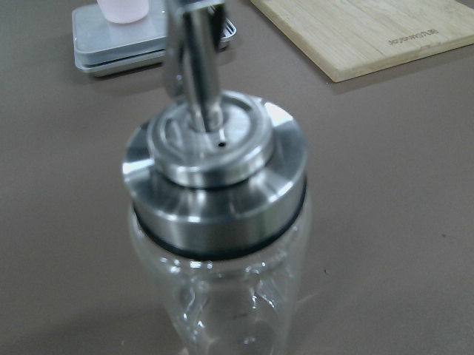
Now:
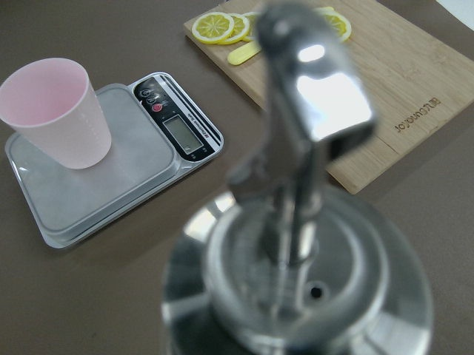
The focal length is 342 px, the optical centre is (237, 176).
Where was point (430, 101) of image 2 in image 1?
[428, 31]
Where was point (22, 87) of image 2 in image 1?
out of view
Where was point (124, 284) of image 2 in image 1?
[120, 104]
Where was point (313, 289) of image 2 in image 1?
moved
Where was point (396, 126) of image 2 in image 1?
[390, 40]
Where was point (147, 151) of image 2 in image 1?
hidden
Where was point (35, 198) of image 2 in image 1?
[78, 35]
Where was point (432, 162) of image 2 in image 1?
[419, 73]
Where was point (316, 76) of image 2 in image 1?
out of view
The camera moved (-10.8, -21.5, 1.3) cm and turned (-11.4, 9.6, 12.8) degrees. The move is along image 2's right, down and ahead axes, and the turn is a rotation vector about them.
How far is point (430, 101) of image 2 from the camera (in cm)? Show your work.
Match in image 1: (428, 31)
Lens distortion: small
With the camera's turn undone = (428, 31) rotated by (11.4, -9.6, -12.8) degrees = (332, -79)
Shift in y = -79 - 101 = -180 px
Pixels from centre = -79 - 176 = -255 px
Depth = (focal length * move down - pixels from centre * move ahead) / shift = (342 * (-21.5) - (-255) * 1.3) / (-180) = (-7353 - (-331.5)) / (-180) = -7021.5 / (-180) = 39.0 cm
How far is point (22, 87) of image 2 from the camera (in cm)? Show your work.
Match in image 1: out of view, so can't triangulate
Estimated depth: about 29.8 cm
